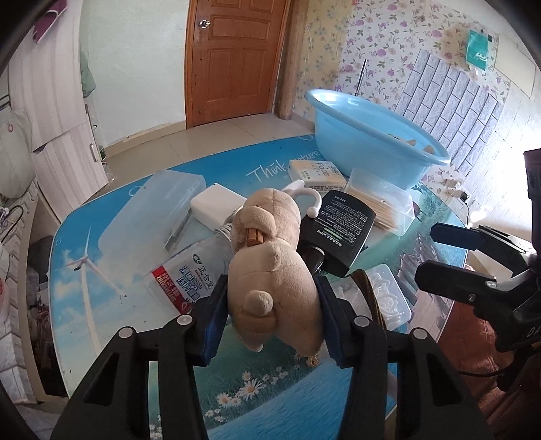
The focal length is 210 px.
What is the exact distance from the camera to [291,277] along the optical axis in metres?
0.10

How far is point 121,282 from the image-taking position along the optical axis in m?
0.14

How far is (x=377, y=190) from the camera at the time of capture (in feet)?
0.72

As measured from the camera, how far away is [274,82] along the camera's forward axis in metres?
1.63

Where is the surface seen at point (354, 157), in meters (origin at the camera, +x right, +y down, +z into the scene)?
(0.105, -0.087, 0.238)

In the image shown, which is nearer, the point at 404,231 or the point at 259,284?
the point at 259,284

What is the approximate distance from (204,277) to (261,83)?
196.1cm

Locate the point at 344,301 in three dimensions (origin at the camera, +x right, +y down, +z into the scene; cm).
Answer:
(3.5, 3.6, 9.2)

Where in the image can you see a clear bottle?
[193, 271]

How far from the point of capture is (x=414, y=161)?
0.20 metres

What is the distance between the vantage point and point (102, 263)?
0.15 meters

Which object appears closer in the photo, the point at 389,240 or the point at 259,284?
the point at 259,284

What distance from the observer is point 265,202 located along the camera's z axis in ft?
0.45

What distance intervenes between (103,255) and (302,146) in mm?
327

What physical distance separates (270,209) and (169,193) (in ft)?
0.34

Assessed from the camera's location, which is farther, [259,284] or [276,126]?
[276,126]

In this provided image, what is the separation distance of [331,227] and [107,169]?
1.37 m

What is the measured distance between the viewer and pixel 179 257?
12.4 centimetres

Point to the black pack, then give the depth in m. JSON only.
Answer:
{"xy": [342, 234], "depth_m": 0.175}
